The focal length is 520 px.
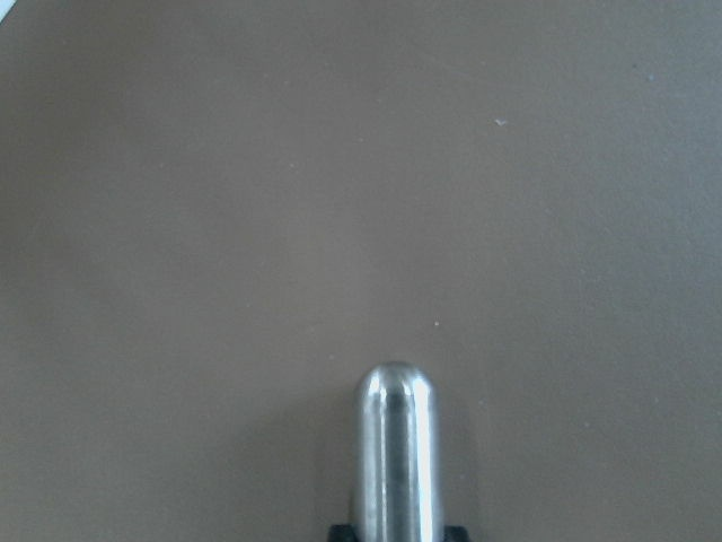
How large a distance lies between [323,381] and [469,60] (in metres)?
0.12

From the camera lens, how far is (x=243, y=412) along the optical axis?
0.16 m

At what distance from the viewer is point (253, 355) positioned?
0.541ft

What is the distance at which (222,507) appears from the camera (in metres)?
0.16

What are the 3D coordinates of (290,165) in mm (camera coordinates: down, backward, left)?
(-36, -172, 23)

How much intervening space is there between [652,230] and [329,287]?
0.342 ft

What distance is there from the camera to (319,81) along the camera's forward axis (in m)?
0.17

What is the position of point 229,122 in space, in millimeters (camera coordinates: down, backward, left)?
(-50, -174, 44)

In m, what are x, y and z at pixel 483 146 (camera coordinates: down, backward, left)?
(-0.042, -0.171, -0.040)

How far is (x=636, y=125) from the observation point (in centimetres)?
17.1

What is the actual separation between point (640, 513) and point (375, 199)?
12.6cm

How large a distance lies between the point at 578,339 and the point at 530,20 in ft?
0.35

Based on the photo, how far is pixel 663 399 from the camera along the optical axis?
16.1 centimetres

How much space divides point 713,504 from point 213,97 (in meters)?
0.20

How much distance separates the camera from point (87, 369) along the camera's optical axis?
0.17 meters

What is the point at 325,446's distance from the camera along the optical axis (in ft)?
0.53

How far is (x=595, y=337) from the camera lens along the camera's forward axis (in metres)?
0.16

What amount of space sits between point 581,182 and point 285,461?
12.8 centimetres
